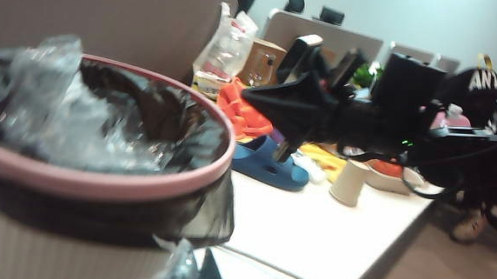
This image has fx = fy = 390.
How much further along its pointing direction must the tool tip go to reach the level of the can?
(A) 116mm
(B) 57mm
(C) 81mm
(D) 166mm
A
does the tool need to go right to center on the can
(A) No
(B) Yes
A
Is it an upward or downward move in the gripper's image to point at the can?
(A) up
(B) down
B
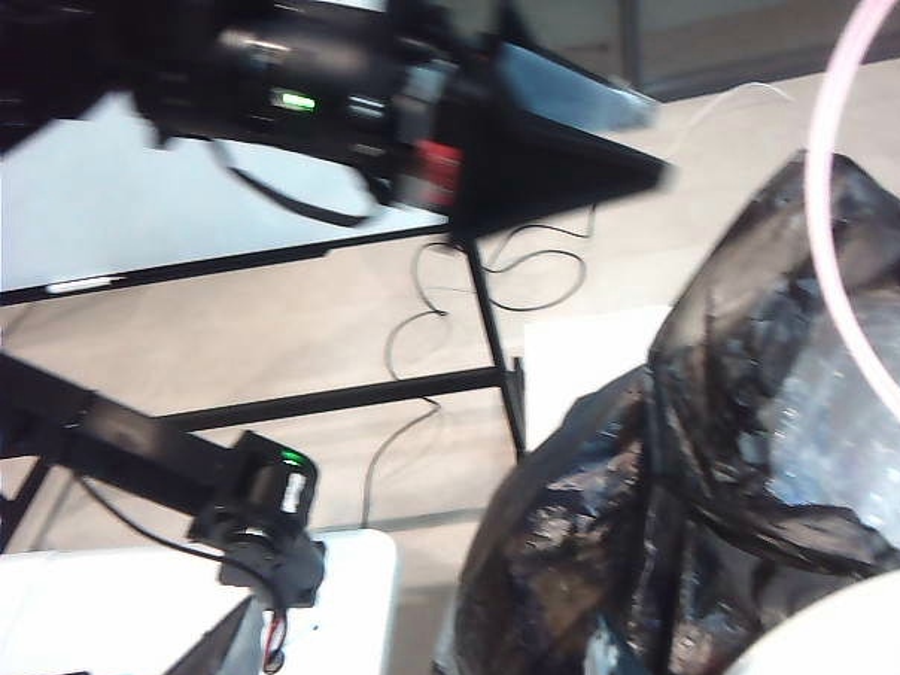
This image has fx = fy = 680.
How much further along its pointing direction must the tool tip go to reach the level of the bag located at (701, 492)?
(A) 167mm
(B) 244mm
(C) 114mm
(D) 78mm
A
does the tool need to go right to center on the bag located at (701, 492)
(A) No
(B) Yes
B
